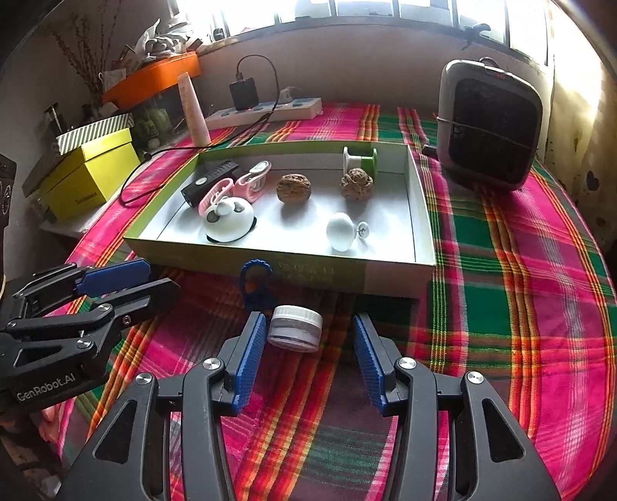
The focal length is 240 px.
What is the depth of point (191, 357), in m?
0.131
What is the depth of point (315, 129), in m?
0.328
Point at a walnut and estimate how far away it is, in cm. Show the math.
Position in the image: (294, 187)
Edges: (276, 188), (311, 188)
Apparent size = 311 − 276 = 35 px
Actual size ≈ 2.9 cm
Depth = focal length × actual size ÷ apparent size = 240 × 2.9 ÷ 35 = 19.9 cm
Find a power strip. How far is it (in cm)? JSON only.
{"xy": [307, 108], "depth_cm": 35.5}
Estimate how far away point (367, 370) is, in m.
0.088
